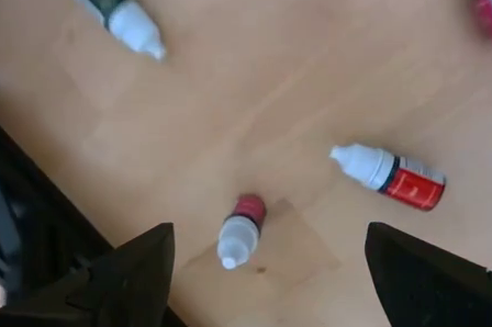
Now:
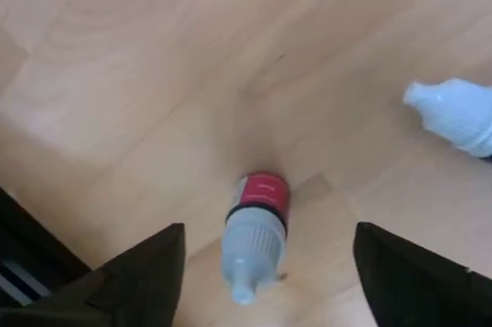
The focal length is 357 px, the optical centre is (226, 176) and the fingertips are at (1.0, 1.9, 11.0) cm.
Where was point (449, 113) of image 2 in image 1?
[353, 163]
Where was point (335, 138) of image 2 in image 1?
[292, 175]
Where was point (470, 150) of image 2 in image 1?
[367, 185]
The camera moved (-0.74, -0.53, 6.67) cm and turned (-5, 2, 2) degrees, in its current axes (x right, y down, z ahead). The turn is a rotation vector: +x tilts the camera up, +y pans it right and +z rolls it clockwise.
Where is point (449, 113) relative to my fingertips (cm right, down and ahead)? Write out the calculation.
Match in image 1: (353, 163)
Lens distortion: small
Without the rotation = (353, 163) rotated by (5, -2, -2) degrees = (339, 128)
Parallax in x = 339 - 449 = -110 px
Pixels from centre = 339 - 226 = 113 px
Depth = (focal length · move right - pixels from centre · move ahead) / parallax = (357 · (-0.74) - 113 · 6.67) / (-110) = (-264.18 - 753.71) / (-110) = -1017.89 / (-110) = 9.3 cm
Right of the camera = (x - centre x) · depth / focal length = (449 - 226) · 9.3 / 357 = 5.8 cm
Down from the camera = (y - centre y) · depth / focal length = (113 - 176) · 9.3 / 357 = -1.6 cm
From the fingertips = (right, down, depth) - fingertips = (5.8, -1.6, 9.3) - (1.0, 1.9, 11.0) = (4.8, -3.5, -1.7) cm
Between the fingers? no
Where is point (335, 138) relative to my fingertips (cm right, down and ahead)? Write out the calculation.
Match in image 1: (292, 175)
Lens distortion: small
Without the rotation = (292, 175) rotated by (5, -2, -2) degrees = (279, 142)
Parallax in x = 279 - 335 = -56 px
Pixels from centre = 279 - 226 = 53 px
Depth = (focal length · move right - pixels from centre · move ahead) / parallax = (357 · (-0.74) - 53 · 6.67) / (-56) = (-264.18 - 353.51) / (-56) = -617.69 / (-56) = 11.0 cm
Right of the camera = (x - centre x) · depth / focal length = (335 - 226) · 11.0 / 357 = 3.4 cm
Down from the camera = (y - centre y) · depth / focal length = (138 - 176) · 11.0 / 357 = -1.2 cm
From the fingertips = (right, down, depth) - fingertips = (3.4, -1.2, 11.0) - (1.0, 1.9, 11.0) = (2.4, -3.1, 0.0) cm
Between the fingers? no
